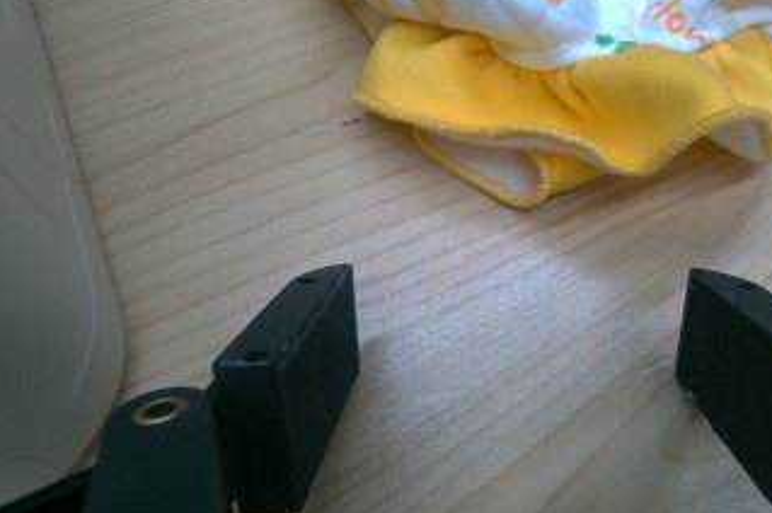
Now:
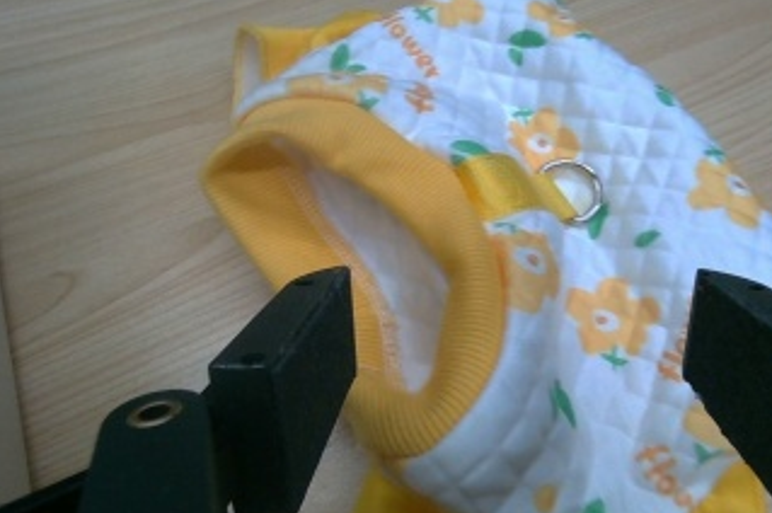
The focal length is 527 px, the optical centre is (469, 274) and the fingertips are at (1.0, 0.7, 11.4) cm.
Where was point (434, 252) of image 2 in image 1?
out of view
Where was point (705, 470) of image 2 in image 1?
[717, 19]
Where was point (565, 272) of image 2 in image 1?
out of view
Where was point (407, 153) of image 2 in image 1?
out of view
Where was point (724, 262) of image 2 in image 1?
out of view
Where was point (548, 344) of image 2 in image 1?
out of view
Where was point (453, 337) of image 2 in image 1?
out of view
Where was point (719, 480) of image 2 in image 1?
[734, 37]
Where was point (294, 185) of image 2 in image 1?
out of view
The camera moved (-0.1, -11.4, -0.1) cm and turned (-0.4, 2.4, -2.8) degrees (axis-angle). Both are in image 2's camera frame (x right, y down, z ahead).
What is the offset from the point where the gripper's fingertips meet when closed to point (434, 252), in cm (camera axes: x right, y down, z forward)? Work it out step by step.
Same point in image 1: out of view, so can't triangulate
Estimated depth ≈ 14.1 cm
Right of the camera = (x − centre x) × depth / focal length = (434 − 469) × 14.1 / 527 = -0.9 cm
Down from the camera = (y − centre y) × depth / focal length = (252 − 274) × 14.1 / 527 = -0.6 cm
Offset = (right, down, depth) − fingertips = (-0.9, -0.6, 14.1) − (1.0, 0.7, 11.4) = (-1.9, -1.3, 2.7) cm
If I closed now, would that point be between the fingertips? no
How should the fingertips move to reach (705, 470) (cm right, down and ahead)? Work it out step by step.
Same point in image 1: (717, 19)
Lens distortion: small
Without the rotation = (717, 19) rotated by (0.4, -2.4, 2.8) degrees = (703, 31)
Shift in y = 31 − 470 = -439 px
Pixels from centre = 31 − 274 = -243 px
Depth = (focal length × move down − pixels from centre × move ahead) / shift = (527 × (-11.4) − (-243) × (-0.1)) / (-439) = (-6007.8 − 24.3) / (-439) = -6032.1 / (-439) = 13.7 cm
Right of the camera = (x − centre x) × depth / focal length = (705 − 469) × 13.7 / 527 = 6.1 cm
Down from the camera = (y − centre y) × depth / focal length = (470 − 274) × 13.7 / 527 = 5.1 cm
Offset = (right, down, depth) − fingertips = (6.1, 5.1, 13.7) − (1.0, 0.7, 11.4) = (5.1, 4.4, 2.3) cm
If I closed now, would that point be between the fingertips? no
